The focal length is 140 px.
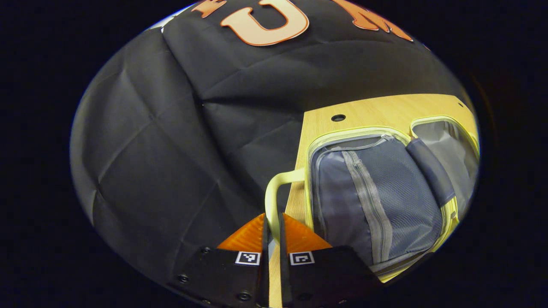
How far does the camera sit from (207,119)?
1.716 feet

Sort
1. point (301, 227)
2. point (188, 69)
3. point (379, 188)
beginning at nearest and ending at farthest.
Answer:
point (301, 227) → point (379, 188) → point (188, 69)

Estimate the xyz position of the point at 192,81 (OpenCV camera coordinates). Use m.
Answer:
(-0.362, -0.375, 0.441)

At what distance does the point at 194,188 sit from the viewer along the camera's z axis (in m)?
0.379

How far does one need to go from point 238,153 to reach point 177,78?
49.0cm

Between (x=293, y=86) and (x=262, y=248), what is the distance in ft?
1.856

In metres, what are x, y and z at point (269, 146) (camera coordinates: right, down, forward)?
(-0.018, -0.053, 0.639)

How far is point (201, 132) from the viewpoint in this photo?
1.547 feet

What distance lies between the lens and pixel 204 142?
0.469 m

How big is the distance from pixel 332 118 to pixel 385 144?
0.265 metres

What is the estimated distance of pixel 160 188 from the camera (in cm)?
28.1

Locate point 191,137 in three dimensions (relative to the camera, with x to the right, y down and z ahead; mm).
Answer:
(-295, -79, 425)

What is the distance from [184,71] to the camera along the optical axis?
395mm

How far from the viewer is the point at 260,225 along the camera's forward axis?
0.110 metres

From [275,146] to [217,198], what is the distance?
1.208 feet

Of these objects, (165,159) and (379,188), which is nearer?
(379,188)

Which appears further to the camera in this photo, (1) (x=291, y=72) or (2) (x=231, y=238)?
(1) (x=291, y=72)

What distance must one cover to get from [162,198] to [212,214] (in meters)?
0.188

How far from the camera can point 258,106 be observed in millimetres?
573

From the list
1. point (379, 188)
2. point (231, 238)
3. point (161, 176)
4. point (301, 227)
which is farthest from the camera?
point (161, 176)

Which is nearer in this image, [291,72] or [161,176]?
[161,176]

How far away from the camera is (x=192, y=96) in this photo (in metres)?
0.450

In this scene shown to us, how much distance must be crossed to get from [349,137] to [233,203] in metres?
0.473
